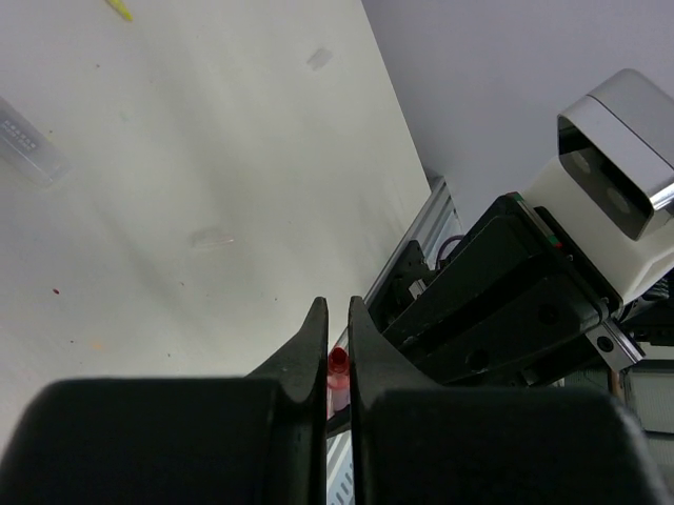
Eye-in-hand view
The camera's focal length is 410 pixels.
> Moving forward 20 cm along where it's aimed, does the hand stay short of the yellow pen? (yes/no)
yes
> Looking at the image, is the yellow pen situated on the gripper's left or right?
left
